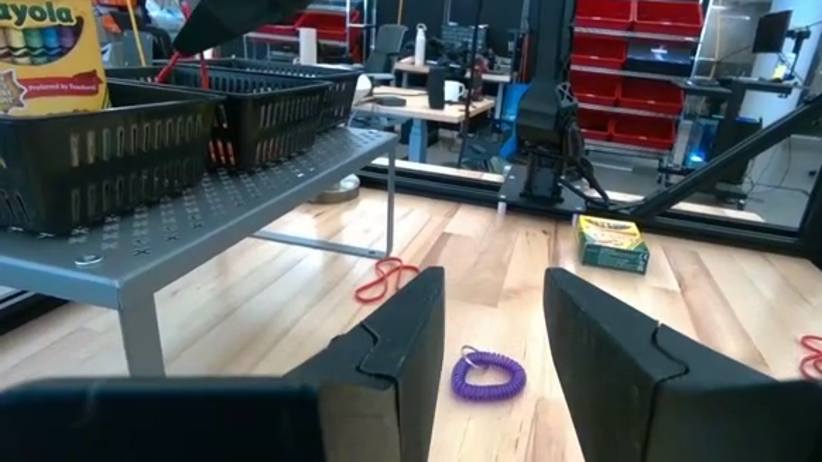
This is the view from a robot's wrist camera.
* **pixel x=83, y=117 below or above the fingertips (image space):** above
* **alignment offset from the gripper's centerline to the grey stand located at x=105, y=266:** 147 mm left, then 25 mm down
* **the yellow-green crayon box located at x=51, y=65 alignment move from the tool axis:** 213 mm left, then 47 mm up
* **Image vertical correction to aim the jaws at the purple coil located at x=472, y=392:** down
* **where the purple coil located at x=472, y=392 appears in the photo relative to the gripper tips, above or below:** below
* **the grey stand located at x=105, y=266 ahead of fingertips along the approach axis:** 61 mm
